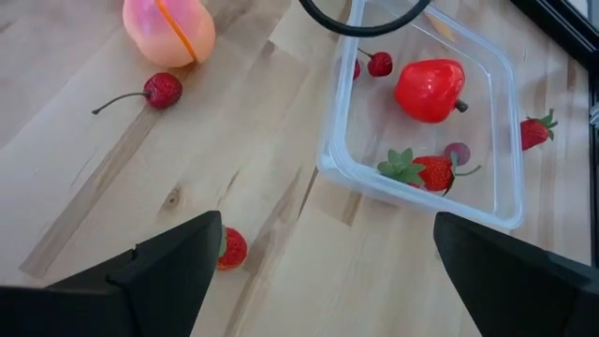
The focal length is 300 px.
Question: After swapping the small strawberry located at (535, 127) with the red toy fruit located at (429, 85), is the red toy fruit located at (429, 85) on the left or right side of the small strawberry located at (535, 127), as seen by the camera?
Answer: Right

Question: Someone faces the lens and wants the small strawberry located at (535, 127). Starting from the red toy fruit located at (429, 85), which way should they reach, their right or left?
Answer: Left

